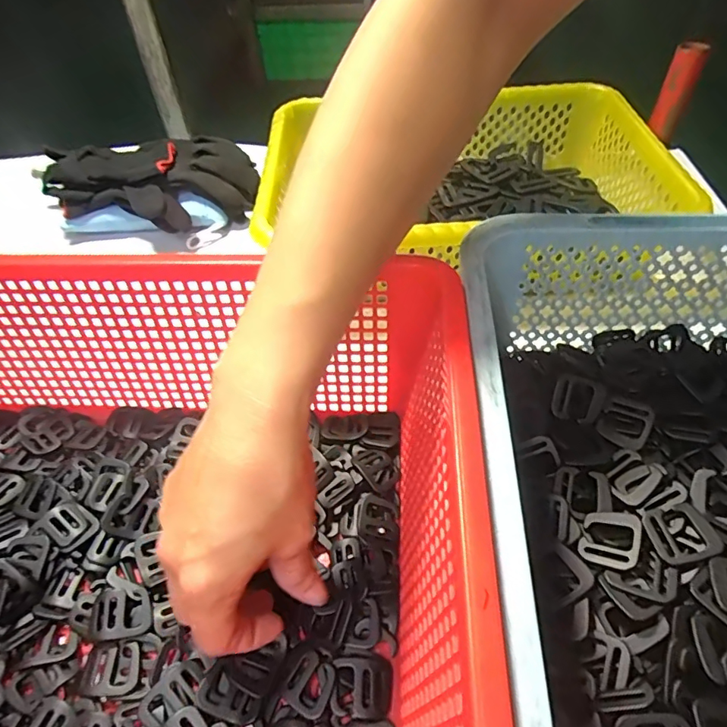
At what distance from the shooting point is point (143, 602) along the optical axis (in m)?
0.284

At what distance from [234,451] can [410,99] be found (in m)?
0.164

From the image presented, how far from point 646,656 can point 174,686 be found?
0.764ft

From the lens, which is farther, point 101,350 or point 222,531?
point 101,350

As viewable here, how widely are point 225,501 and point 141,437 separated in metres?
0.179

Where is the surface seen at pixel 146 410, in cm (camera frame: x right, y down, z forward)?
(-16.0, 3.5, 37.3)

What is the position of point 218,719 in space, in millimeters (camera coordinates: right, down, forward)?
(-71, 174, 248)

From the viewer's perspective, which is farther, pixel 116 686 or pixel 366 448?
pixel 366 448

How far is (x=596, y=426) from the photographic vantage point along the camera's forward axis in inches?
12.62

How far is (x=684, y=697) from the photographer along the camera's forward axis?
22.2cm

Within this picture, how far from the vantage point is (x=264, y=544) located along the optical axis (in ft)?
0.691

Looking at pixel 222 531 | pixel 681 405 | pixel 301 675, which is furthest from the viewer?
pixel 681 405

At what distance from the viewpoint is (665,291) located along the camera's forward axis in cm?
34.3

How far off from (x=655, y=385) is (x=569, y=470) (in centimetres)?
9.4

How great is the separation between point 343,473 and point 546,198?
351mm

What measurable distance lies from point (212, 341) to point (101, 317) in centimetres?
7.1

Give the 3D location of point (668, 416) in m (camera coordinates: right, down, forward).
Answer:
(0.190, 0.033, 0.315)

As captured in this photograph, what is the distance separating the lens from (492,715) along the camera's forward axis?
0.492ft

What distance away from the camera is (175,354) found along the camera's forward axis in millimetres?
340

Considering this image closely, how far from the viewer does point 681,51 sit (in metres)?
0.564

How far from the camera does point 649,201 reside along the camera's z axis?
56.2 centimetres

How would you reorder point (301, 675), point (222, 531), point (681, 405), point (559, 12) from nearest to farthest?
point (222, 531)
point (559, 12)
point (301, 675)
point (681, 405)

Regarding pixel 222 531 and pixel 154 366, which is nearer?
pixel 222 531
